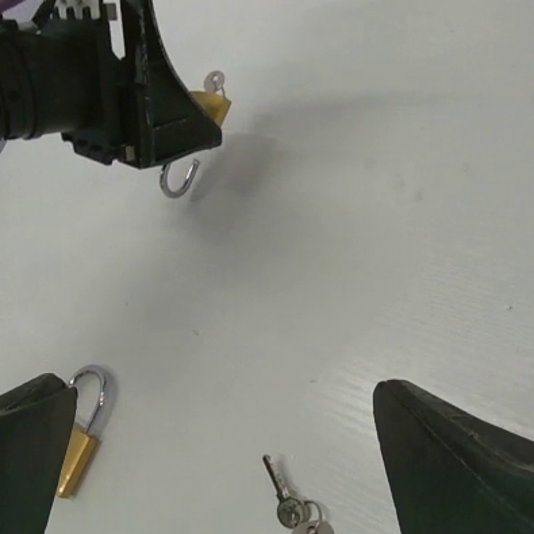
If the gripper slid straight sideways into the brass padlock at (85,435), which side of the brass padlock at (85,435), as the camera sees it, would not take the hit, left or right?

left

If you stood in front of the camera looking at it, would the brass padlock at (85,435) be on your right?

yes

